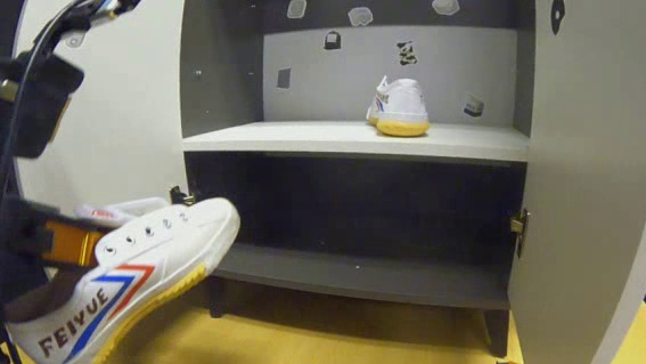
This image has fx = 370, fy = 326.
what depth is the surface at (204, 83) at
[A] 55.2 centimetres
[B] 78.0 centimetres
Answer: [A]
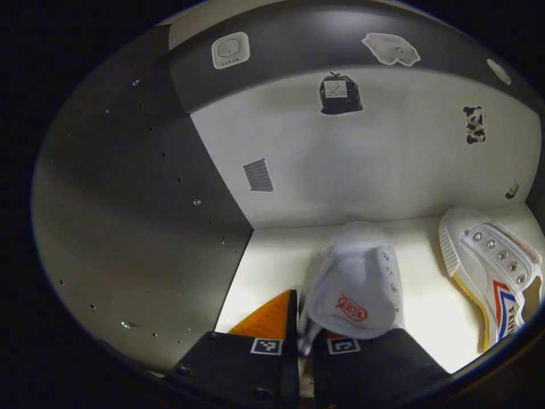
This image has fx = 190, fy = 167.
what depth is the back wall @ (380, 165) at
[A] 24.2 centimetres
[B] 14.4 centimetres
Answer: [B]
